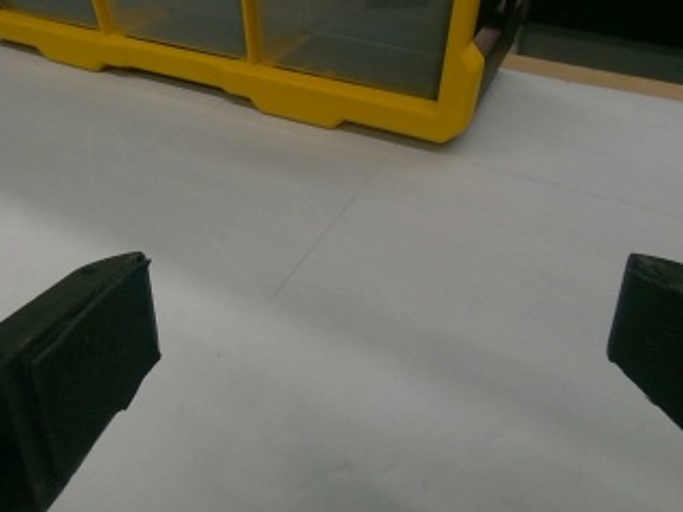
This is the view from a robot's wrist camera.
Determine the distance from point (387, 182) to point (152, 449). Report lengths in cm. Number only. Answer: 16.1
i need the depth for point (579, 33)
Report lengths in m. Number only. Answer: 1.472
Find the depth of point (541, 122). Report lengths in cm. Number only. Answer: 29.4
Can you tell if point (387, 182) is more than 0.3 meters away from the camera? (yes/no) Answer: no
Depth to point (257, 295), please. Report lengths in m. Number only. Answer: 0.180
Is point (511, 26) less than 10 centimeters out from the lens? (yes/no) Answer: no
